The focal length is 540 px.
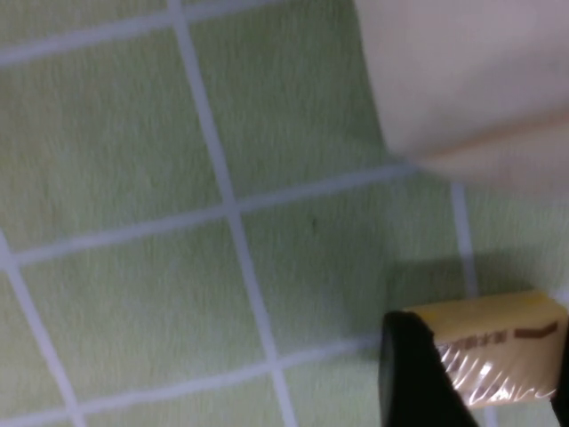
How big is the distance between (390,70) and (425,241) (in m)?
0.042

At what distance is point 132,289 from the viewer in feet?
0.420

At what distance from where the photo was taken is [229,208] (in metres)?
0.123

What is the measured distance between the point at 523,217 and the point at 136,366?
0.100 m

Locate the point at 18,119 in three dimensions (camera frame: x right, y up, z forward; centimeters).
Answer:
(-5.5, 2.1, 11.4)

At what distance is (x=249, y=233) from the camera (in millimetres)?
125

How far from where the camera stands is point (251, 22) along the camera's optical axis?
112mm

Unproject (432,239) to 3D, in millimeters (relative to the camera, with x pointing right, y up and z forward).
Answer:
(36, -5, 129)

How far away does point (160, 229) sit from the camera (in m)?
0.124

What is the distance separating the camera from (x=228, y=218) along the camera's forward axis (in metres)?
0.124

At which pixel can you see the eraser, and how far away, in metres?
(498, 342), 0.110 metres

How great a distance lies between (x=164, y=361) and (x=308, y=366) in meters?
0.036

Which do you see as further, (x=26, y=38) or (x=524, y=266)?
(x=524, y=266)

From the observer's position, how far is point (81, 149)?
0.117 metres

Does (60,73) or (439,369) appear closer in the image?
(439,369)

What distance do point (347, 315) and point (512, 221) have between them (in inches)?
1.77

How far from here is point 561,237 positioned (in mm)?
129
